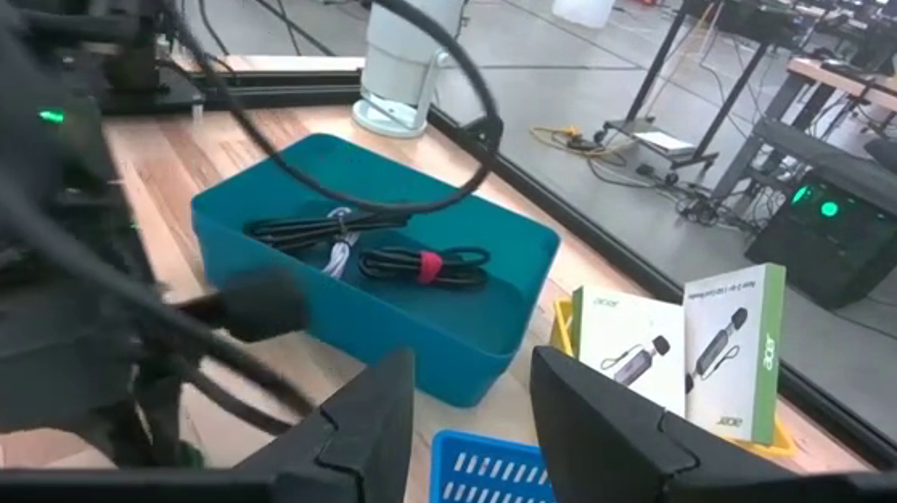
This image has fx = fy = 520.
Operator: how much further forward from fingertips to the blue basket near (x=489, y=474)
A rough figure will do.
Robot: Something like 14 cm.
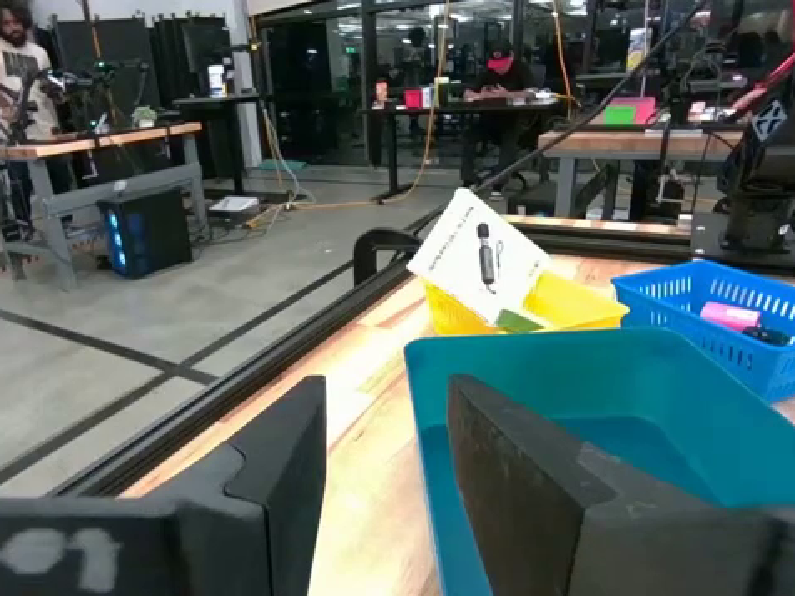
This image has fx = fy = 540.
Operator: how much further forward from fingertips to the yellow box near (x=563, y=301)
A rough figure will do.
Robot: Something like 37 cm.
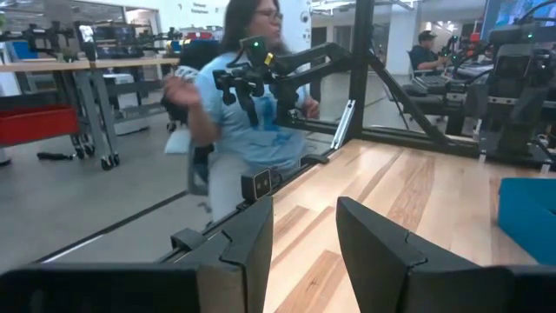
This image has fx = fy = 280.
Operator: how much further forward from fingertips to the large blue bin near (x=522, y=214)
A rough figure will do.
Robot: Something like 21 cm.
